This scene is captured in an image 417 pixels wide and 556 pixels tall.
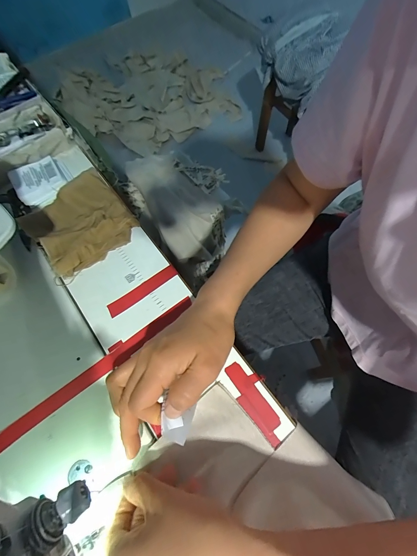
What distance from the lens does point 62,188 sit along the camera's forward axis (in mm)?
374

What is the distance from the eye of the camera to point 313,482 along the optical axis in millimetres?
253

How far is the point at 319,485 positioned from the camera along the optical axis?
0.252m

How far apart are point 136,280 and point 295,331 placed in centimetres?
32.2

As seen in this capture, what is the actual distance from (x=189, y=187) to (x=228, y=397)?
2.041ft

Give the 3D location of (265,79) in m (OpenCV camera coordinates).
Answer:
(0.242, -0.838, 1.127)

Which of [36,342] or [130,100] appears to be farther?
[130,100]

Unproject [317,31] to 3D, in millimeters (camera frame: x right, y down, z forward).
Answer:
(401, -908, 983)

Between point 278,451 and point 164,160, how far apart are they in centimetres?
75.6

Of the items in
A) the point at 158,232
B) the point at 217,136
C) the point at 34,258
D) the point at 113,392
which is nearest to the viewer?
the point at 113,392

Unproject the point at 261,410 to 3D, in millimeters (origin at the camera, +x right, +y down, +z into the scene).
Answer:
(55, 138, 277)

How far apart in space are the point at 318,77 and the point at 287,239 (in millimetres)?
907

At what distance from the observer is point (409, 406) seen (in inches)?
17.09

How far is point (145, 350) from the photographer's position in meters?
0.244

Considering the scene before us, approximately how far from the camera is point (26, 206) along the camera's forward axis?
369 millimetres

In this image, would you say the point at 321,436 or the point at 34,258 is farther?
the point at 321,436

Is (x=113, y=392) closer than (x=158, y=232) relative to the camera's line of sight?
Yes

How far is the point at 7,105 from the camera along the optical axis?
0.390 m

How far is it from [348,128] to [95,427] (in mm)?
382

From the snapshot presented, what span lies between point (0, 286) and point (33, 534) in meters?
0.243

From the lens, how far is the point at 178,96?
159.0cm

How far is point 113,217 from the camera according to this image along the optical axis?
1.181 ft

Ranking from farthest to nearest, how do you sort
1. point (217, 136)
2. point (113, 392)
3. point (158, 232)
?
point (217, 136) > point (158, 232) > point (113, 392)
